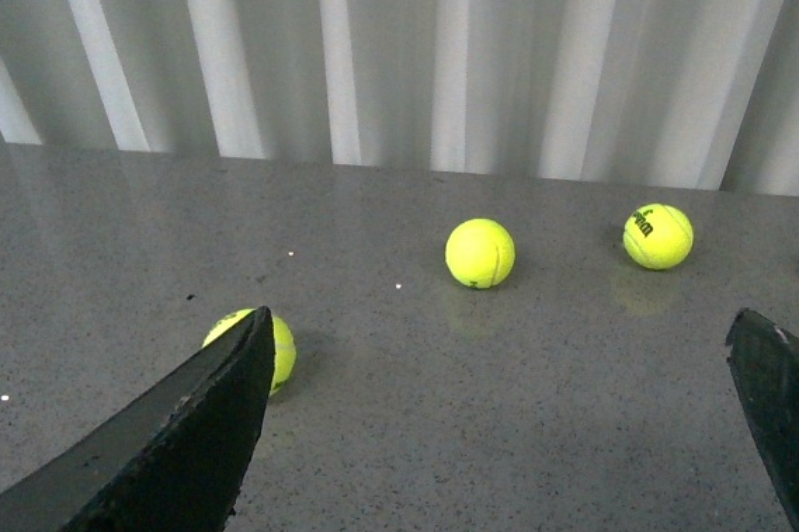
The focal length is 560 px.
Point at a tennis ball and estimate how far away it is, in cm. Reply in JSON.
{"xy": [479, 244], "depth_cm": 52.3}
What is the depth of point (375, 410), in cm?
42.2
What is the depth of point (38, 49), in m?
0.733
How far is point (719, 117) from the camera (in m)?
0.692
